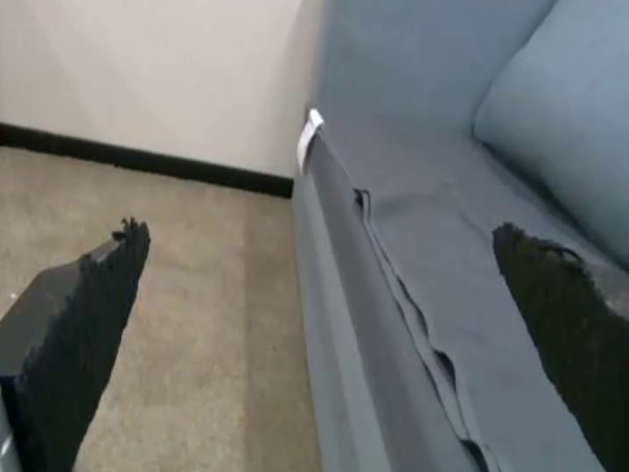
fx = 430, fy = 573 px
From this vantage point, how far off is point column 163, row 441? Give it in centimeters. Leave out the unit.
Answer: 64.6
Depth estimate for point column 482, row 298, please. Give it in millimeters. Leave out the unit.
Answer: 488
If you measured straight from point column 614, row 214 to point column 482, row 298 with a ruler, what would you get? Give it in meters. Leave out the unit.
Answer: 0.337
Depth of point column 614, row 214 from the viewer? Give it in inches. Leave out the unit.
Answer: 26.7
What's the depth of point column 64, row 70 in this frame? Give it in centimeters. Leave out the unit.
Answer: 108.9
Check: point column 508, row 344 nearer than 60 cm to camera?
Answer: Yep
